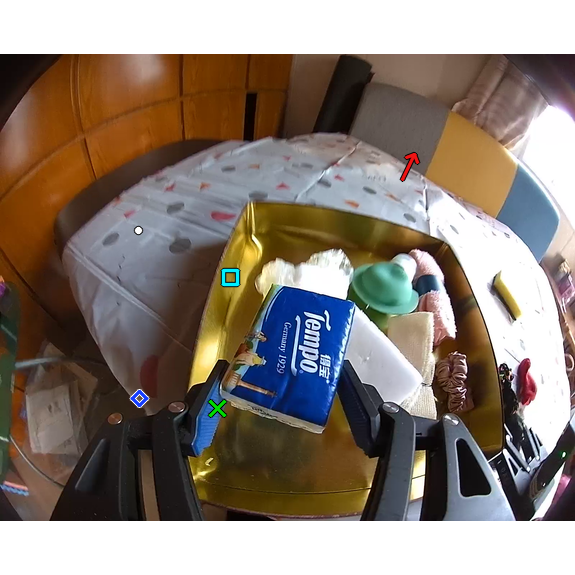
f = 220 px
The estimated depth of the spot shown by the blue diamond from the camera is 0.160 m.
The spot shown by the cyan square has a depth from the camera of 0.204 m.
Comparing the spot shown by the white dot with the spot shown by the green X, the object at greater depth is the spot shown by the white dot.
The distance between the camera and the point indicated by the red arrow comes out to 0.636 m.
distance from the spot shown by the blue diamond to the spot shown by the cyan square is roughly 0.148 m
